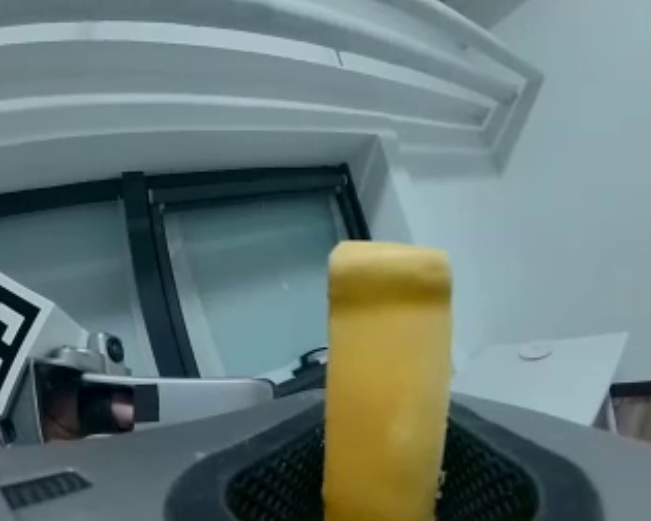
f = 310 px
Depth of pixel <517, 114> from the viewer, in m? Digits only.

1.5

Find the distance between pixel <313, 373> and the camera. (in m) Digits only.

1.2

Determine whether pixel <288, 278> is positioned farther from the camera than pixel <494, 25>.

No.

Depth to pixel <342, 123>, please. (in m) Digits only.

1.2

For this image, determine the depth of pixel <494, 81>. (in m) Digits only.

1.4

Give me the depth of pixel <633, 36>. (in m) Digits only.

0.8

